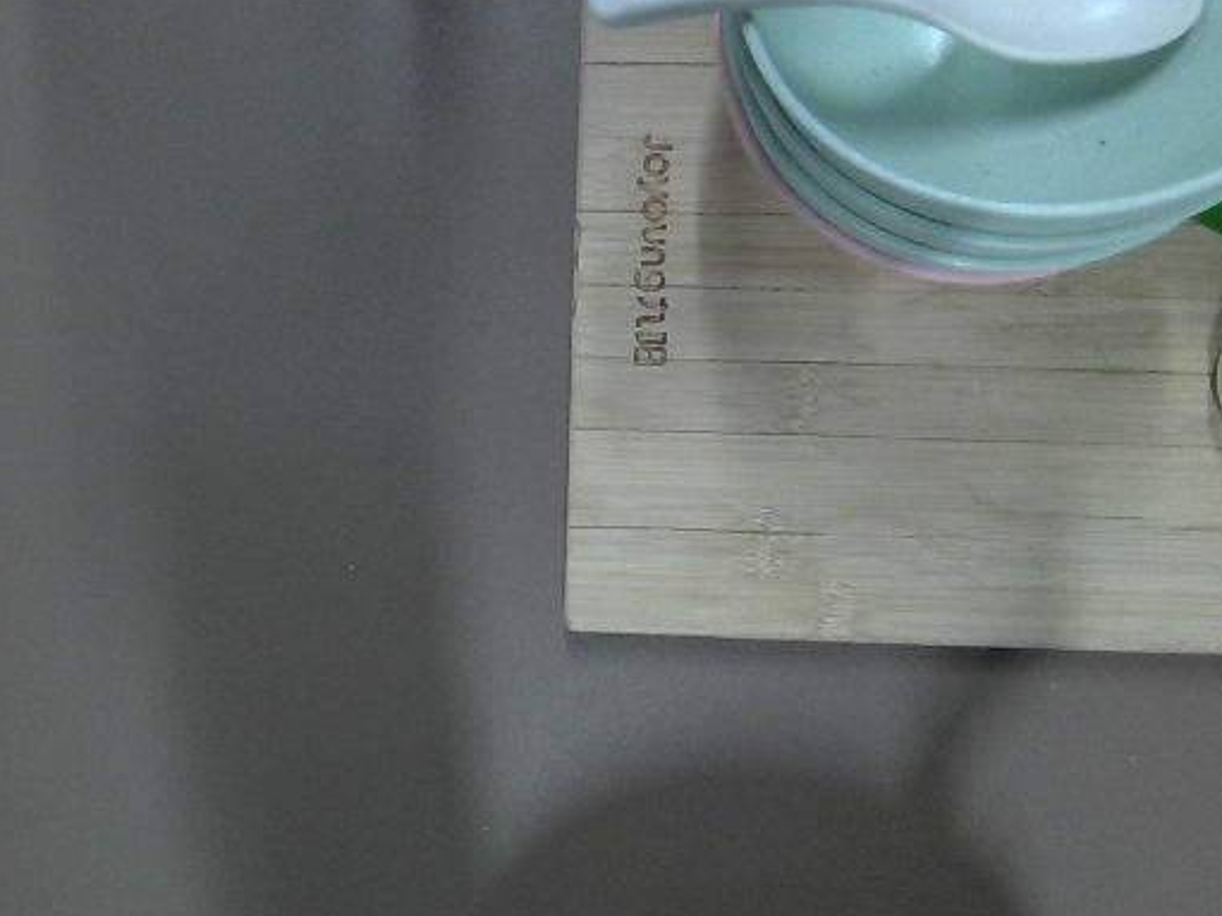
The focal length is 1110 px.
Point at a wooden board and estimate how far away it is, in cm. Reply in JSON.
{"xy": [893, 469], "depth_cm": 34.2}
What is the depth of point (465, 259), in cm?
35.6
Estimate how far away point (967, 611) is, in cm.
34.4
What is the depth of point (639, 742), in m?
0.361
